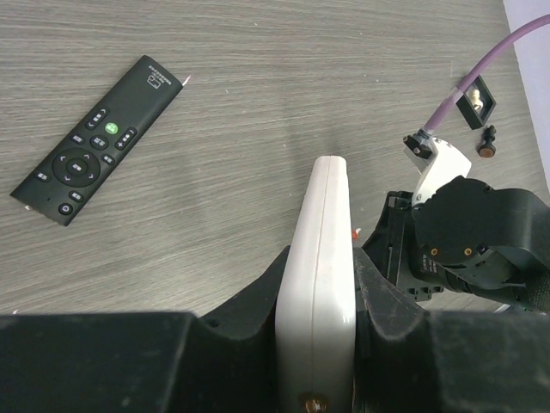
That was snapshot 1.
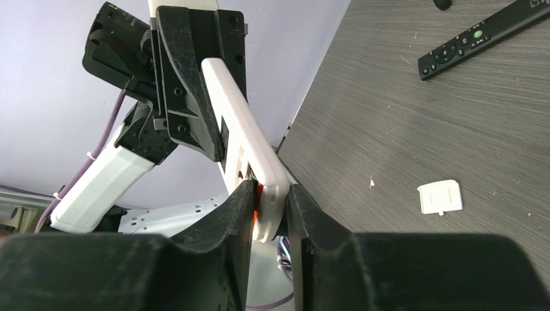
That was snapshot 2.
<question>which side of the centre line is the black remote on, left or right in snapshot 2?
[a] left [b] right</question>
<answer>b</answer>
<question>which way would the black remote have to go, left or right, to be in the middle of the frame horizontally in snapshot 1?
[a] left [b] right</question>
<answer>b</answer>
